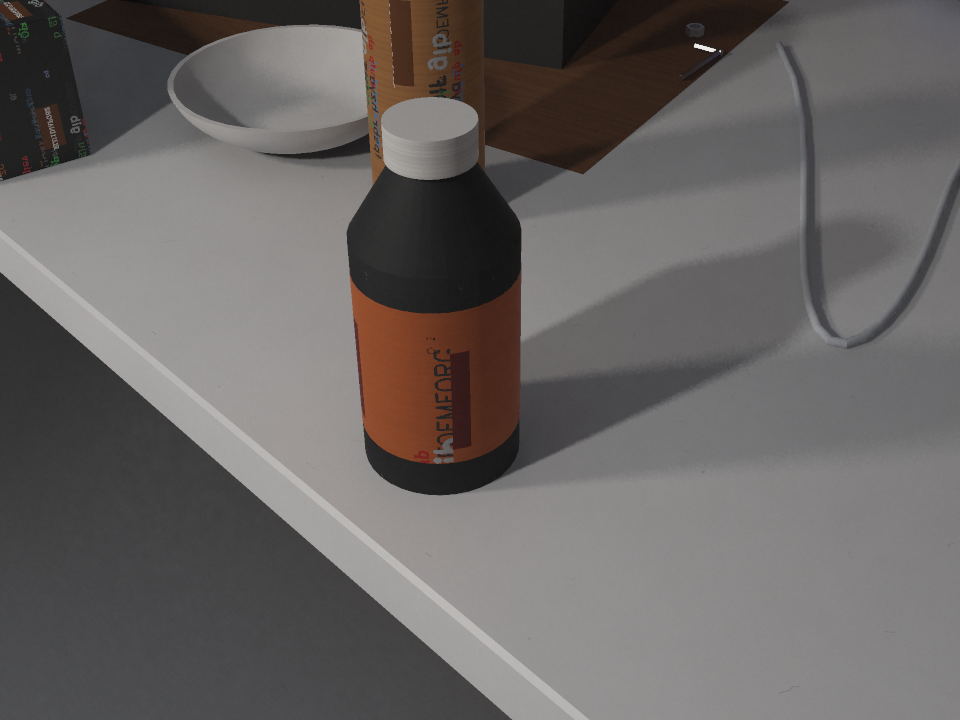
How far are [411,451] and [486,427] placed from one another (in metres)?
0.027

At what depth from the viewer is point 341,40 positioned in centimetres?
70.8

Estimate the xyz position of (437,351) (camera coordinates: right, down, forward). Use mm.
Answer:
(-14, -3, 412)

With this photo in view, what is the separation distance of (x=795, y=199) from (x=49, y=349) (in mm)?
1379

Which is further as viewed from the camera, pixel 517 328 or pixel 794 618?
pixel 517 328

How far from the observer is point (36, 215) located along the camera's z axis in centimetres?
60.7

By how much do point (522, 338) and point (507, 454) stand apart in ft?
0.264

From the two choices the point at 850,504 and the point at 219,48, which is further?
the point at 219,48

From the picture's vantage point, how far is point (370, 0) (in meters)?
0.532

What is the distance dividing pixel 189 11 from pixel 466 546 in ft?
1.639

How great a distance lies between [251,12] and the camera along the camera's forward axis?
0.786m

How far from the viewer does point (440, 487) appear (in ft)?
1.473

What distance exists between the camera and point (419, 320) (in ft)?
1.330

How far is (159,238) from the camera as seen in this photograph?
59.0 centimetres

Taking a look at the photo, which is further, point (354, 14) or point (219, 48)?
point (354, 14)

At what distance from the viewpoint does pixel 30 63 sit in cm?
61.2

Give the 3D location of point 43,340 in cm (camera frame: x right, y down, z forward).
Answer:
(-61.0, -2.7, 178.5)
